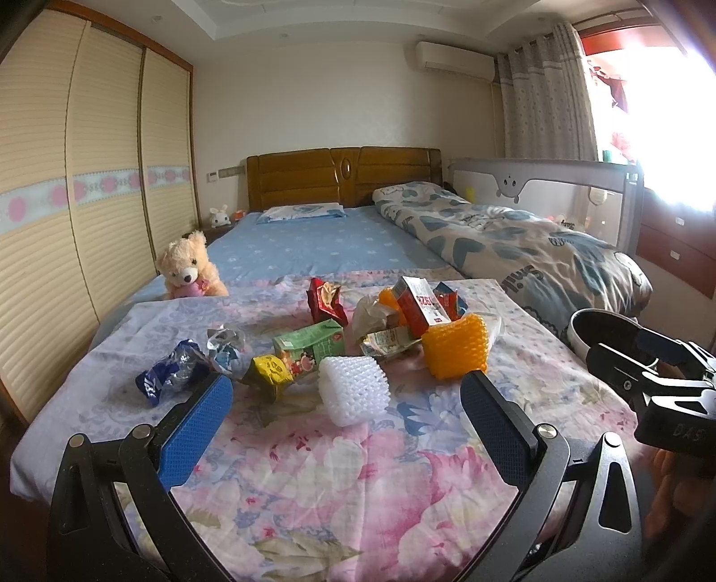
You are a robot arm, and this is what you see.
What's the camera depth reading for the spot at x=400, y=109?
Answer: 2.11 m
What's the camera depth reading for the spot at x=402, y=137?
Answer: 2.22 m
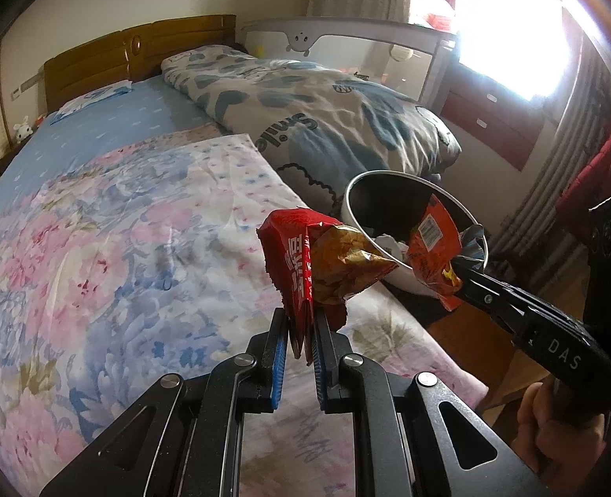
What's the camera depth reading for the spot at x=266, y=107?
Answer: 0.49 m
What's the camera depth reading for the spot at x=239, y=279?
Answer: 0.19 m
